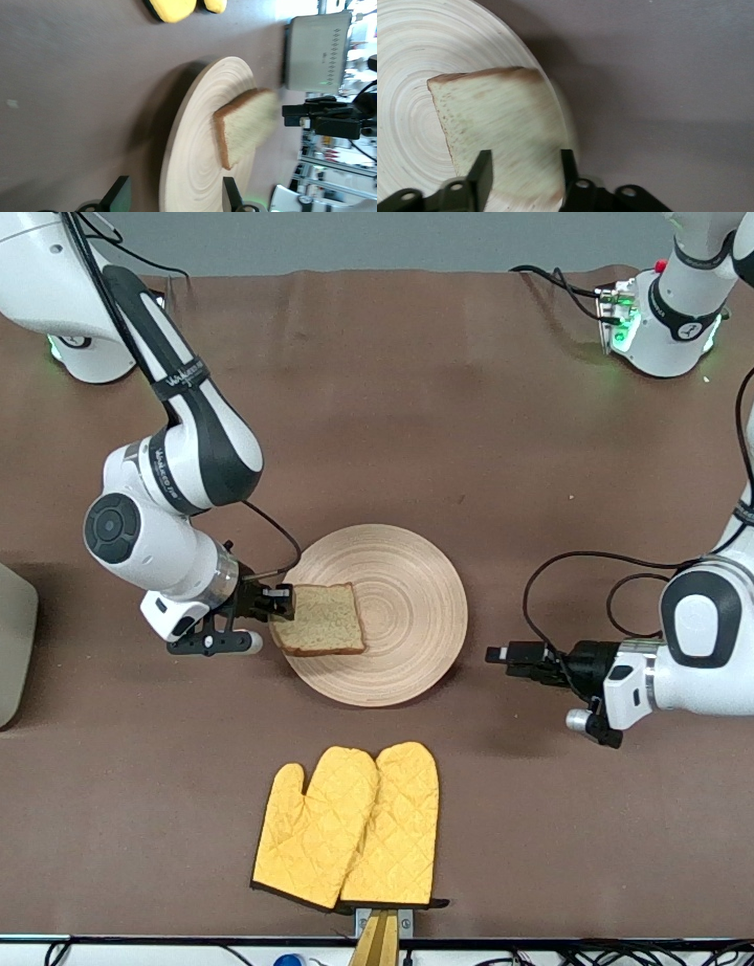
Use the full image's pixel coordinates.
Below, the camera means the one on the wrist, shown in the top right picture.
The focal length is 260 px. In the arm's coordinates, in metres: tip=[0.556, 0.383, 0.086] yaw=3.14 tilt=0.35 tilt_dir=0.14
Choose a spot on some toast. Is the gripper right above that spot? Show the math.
Toast: at (505, 117)
Going straight down, the gripper lands at: (534, 151)
Offset right in the image ≈ -0.020 m
Offset up in the image ≈ 0.024 m
Image right, in the arm's axes = (cos(yaw), sin(yaw)) = (cos(3.14), sin(3.14)) = (-1.000, 0.002)
Image up, in the arm's axes = (-sin(yaw), cos(yaw)) = (-0.002, -1.000)
Move = offset right × image right + offset up × image up = -0.020 × (-1.000, 0.002) + 0.024 × (-0.002, -1.000) = (0.020, -0.024) m
New position = tip + move = (0.556, 0.383) + (0.020, -0.024) = (0.576, 0.359) m
Length of the move = √(0.020² + (-0.024)²) = 0.031 m
Lined up (within 0.02 m)? 0.031 ≥ 0.02, so no
